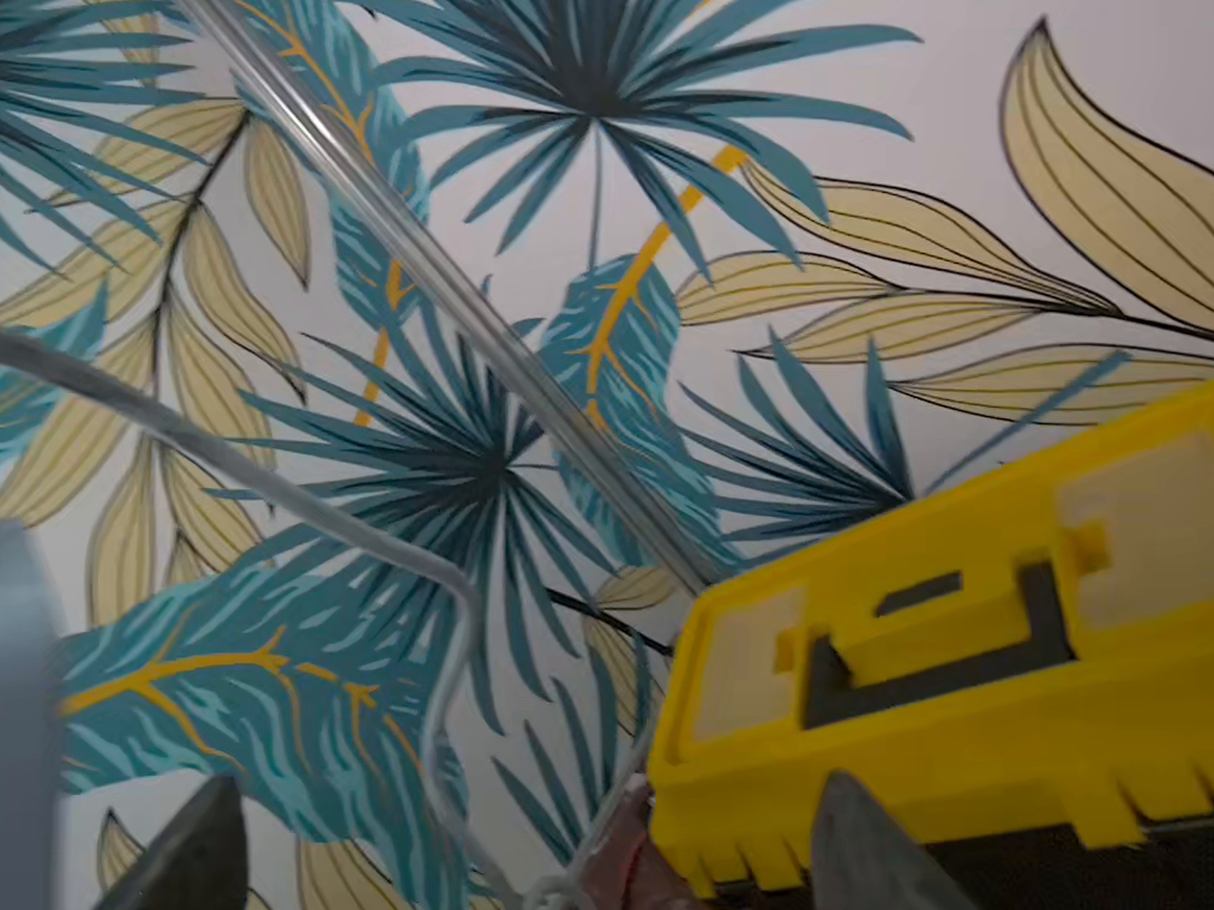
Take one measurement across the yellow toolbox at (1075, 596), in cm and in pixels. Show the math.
Real span ≈ 17.0 cm
Edges: (1057, 446), (1107, 847)
Span in the image = √((1107 - 1057)² + (847 - 446)²) = 404 px
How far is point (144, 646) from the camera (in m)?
0.688
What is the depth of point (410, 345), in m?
0.871
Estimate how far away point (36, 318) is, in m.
0.707
